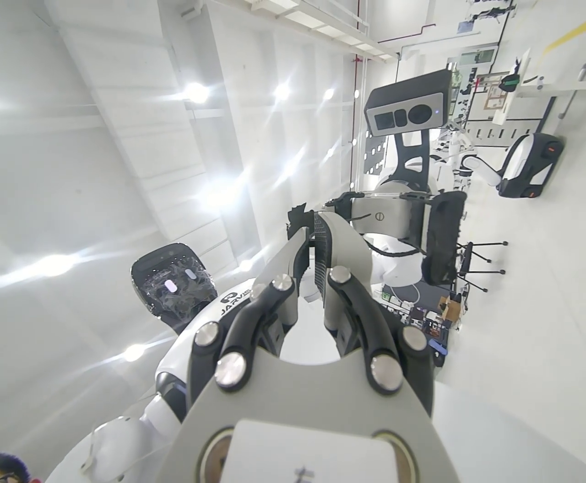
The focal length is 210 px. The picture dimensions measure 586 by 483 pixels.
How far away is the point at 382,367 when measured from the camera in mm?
63

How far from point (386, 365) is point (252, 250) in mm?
4769

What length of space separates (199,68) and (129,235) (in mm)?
2522

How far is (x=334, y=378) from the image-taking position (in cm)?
6.3

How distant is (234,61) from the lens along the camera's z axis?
3.112 m

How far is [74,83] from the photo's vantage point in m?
2.017

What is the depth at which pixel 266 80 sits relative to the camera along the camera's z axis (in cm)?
375.6

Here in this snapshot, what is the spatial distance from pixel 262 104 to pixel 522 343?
14.935 ft

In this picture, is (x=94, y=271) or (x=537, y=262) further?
(x=94, y=271)

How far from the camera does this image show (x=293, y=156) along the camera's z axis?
493.9 centimetres

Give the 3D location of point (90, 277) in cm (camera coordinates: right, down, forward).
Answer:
(-269.8, 63.1, 250.4)

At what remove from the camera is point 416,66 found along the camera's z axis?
5740 mm

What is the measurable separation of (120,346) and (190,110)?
11.613 ft

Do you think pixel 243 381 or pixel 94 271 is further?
pixel 94 271

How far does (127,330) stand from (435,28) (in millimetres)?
8926

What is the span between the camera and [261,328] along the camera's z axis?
0.261ft

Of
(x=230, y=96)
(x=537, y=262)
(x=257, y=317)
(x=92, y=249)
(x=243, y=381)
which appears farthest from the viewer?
(x=230, y=96)

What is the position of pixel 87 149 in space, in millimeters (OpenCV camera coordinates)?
(-2489, -850, 2270)

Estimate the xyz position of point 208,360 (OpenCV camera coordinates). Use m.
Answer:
(-0.036, 0.047, 0.072)

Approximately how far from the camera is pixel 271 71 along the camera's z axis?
148.08 inches

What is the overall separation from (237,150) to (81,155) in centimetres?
180.3

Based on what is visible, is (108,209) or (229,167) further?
(229,167)

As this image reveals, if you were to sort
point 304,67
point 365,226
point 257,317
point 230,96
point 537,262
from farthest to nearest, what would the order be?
point 304,67
point 230,96
point 537,262
point 365,226
point 257,317
